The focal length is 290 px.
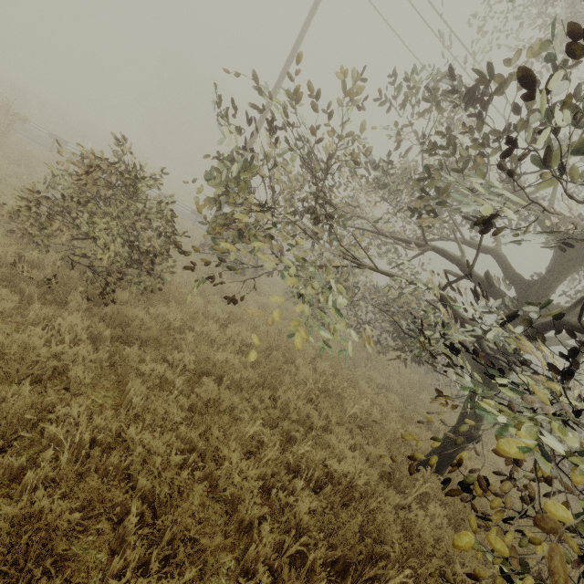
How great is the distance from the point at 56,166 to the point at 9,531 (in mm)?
14609

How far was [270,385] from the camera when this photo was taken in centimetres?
611

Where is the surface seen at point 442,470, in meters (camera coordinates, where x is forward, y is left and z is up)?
(5.88, -3.02, -3.59)

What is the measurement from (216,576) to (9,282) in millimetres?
5637

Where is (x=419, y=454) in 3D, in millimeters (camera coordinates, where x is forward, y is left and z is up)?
(2686, -1171, -1498)

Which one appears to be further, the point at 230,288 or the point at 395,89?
the point at 230,288

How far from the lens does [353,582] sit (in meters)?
3.33

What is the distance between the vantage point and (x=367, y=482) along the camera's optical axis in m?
4.91

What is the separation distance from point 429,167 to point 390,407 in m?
6.13

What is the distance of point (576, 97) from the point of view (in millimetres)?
2785

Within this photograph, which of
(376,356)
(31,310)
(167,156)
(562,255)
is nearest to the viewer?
(31,310)

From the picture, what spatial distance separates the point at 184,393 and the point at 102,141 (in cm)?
3101

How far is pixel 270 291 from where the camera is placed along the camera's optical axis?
13367mm

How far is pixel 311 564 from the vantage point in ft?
10.6

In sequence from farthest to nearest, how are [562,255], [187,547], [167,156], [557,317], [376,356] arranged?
[167,156] → [376,356] → [562,255] → [557,317] → [187,547]

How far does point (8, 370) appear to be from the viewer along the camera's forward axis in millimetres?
3529

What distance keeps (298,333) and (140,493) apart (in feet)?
7.65

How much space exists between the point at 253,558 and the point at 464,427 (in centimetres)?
249

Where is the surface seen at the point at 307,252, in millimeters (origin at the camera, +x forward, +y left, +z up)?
(4410, -241, 600)

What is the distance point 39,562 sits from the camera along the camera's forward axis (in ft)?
7.20

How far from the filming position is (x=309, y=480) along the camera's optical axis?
449 centimetres

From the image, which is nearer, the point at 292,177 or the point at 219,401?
the point at 219,401

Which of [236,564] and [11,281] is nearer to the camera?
[236,564]
